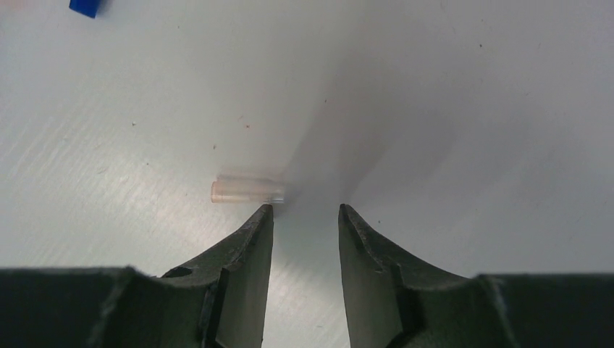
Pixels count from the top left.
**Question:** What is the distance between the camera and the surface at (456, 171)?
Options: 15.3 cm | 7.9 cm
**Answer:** 15.3 cm

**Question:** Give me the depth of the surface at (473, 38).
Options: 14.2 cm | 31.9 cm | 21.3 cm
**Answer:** 14.2 cm

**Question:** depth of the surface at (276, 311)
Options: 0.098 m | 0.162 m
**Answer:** 0.162 m

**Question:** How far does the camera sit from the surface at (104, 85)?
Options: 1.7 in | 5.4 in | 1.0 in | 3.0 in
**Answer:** 5.4 in

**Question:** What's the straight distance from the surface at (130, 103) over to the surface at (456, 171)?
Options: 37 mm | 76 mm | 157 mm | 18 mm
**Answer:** 157 mm

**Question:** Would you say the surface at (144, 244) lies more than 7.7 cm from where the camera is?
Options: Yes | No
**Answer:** Yes

